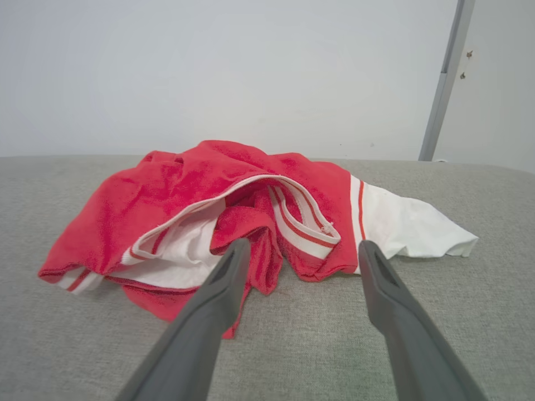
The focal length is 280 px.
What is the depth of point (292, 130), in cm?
52.5
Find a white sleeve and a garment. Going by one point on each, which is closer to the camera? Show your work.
White sleeve: pixel (411, 230), depth ≈ 20.7 cm
Garment: pixel (173, 240), depth ≈ 16.6 cm
Compare the depths: 16.6 < 20.7
Closer to the camera: garment
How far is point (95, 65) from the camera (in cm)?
46.9
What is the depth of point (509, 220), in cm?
26.0
